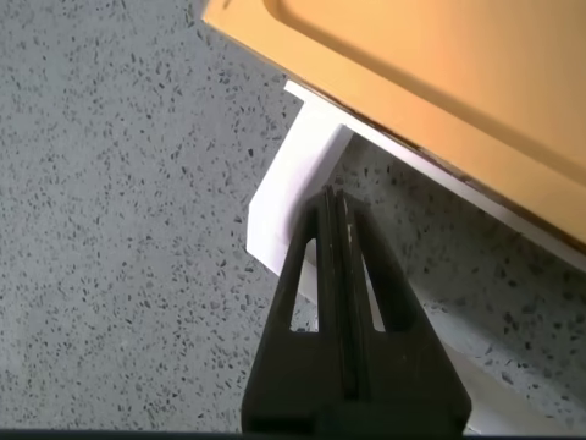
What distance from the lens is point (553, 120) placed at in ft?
0.223

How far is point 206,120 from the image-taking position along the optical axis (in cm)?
19.1

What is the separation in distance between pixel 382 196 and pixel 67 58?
0.198m

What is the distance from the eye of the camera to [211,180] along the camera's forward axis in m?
0.191

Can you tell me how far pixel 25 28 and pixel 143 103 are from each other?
0.108 meters

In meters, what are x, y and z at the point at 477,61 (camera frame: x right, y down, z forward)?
(0.034, -0.029, 0.073)

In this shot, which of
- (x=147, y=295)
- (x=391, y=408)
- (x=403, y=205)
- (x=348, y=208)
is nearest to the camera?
(x=391, y=408)

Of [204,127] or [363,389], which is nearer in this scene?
[363,389]

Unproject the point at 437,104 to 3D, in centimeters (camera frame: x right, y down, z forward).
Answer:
(2.8, -2.2, 7.7)

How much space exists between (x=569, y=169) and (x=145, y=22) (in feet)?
0.676

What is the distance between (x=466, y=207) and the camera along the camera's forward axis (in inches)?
5.69

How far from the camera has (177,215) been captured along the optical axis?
7.91 inches

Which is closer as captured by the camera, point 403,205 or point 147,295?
point 403,205

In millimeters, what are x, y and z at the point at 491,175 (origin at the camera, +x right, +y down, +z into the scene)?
(37, -8, 72)

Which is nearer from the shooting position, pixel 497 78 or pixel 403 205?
pixel 497 78

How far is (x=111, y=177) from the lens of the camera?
21.9 centimetres

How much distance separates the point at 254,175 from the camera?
0.182 meters

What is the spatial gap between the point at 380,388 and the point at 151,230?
17.0 cm

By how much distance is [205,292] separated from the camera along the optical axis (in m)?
0.196

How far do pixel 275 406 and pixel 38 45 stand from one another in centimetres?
26.7

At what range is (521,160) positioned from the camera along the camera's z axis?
0.070 metres

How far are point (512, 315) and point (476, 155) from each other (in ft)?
0.302

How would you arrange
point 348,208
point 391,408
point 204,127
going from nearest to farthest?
point 391,408
point 348,208
point 204,127
